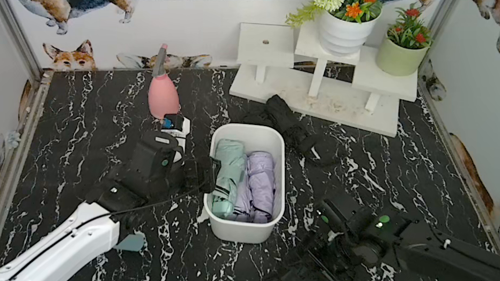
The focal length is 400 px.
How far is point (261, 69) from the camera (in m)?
1.160
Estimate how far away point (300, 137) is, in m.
1.036
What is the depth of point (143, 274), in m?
0.855
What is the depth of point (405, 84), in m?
0.983
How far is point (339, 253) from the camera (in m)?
0.705
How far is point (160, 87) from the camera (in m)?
1.058
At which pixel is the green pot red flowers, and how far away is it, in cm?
(402, 49), 93.7 cm
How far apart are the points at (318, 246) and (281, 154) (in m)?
0.210
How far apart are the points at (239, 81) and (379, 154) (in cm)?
43.2
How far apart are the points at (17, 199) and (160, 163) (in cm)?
53.8
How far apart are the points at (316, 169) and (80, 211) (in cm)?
64.1
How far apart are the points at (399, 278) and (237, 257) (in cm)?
34.5
